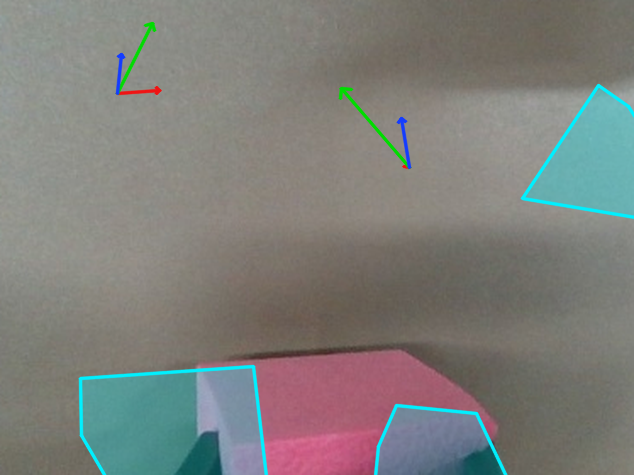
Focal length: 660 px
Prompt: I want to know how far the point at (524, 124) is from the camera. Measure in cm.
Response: 21.1 cm

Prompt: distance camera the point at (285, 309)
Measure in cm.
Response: 19.9 cm

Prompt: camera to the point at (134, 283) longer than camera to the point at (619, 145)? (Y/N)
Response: N

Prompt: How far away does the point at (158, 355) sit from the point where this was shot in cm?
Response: 19.2 cm

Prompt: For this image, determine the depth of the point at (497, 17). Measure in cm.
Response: 20.5 cm

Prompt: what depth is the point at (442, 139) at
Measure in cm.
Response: 20.5 cm

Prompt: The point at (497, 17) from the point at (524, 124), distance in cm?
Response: 3.5 cm

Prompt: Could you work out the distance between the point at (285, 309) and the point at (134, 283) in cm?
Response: 4.3 cm

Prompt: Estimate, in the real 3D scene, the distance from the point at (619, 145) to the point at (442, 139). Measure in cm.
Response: 6.8 cm

